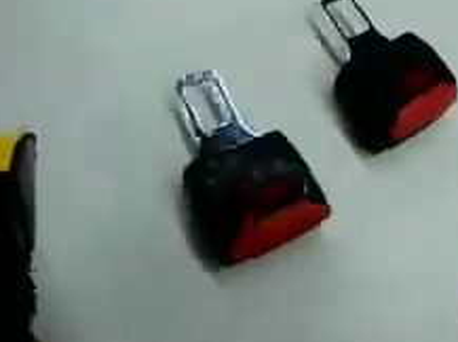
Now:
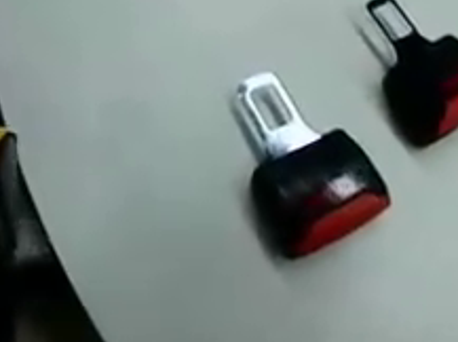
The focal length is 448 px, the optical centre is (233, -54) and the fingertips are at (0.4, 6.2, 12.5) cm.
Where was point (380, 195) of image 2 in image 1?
[319, 203]
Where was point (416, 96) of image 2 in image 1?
[369, 97]
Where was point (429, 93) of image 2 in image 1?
[384, 95]
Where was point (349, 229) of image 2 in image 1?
[285, 238]
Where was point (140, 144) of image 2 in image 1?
[77, 143]
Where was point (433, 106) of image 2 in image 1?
[388, 109]
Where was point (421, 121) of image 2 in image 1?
[373, 125]
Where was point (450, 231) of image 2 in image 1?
[403, 241]
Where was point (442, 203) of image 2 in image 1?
[394, 212]
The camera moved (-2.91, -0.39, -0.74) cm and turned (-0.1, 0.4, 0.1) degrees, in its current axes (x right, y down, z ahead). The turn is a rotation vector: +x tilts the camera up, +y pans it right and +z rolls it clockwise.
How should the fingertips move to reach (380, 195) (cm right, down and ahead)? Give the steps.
Same point in image 1: (319, 203)
Lens distortion: too large to triangulate
Estimated depth ≈ 16.3 cm
Right of the camera ≈ 6.3 cm
Down from the camera ≈ 10.7 cm
From the fingertips = (right, down, depth) - fingertips = (6.3, 10.7, 16.3) - (0.4, 6.2, 12.5) = (5.9, 4.5, 3.8) cm
Between the fingers? no
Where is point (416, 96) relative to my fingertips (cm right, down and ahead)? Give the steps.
Same point in image 1: (369, 97)
Lens distortion: too large to triangulate
Estimated depth ≈ 19.9 cm
Right of the camera ≈ 9.1 cm
Down from the camera ≈ 7.4 cm
From the fingertips = (right, down, depth) - fingertips = (9.1, 7.4, 19.9) - (0.4, 6.2, 12.5) = (8.7, 1.2, 7.4) cm
Between the fingers? no
